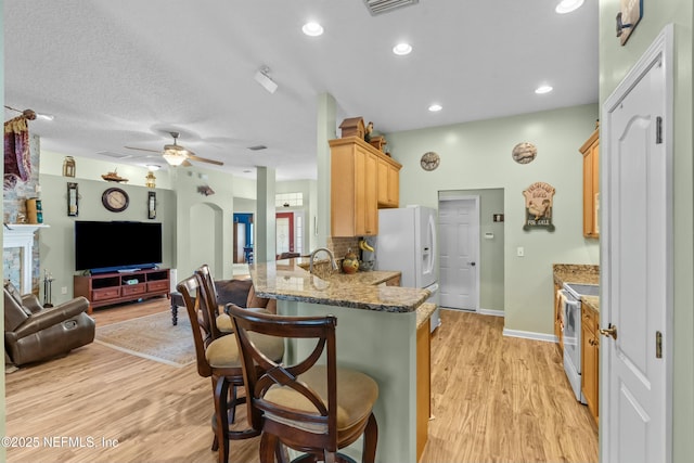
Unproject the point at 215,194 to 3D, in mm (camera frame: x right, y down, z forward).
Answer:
(-3175, -888, 7742)

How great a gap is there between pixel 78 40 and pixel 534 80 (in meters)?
4.07

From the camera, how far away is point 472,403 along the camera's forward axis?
258 cm

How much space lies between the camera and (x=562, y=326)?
124 inches

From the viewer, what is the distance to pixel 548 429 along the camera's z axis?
2230 mm

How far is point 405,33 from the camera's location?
245cm

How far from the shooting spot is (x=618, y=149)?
1.42m

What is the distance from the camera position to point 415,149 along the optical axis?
4742 mm

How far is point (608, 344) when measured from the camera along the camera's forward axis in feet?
4.93

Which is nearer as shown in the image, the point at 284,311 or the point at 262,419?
the point at 262,419

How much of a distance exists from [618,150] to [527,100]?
2.70 meters

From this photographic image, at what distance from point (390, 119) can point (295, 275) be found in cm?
285

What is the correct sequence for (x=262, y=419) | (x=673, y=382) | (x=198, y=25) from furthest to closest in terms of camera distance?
(x=198, y=25) → (x=262, y=419) → (x=673, y=382)

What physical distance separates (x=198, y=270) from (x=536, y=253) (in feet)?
12.9

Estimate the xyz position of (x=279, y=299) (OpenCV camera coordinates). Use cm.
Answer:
(-38, 38, 179)

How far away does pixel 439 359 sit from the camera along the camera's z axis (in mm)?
3477

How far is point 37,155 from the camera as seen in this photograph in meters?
4.89

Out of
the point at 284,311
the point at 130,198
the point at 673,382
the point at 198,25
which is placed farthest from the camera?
the point at 130,198

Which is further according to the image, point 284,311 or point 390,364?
point 284,311

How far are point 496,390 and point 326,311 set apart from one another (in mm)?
2010

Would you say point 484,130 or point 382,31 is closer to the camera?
point 382,31

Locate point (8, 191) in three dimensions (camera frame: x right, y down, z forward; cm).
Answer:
(-475, -56, 450)

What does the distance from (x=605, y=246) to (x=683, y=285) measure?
2.26 feet
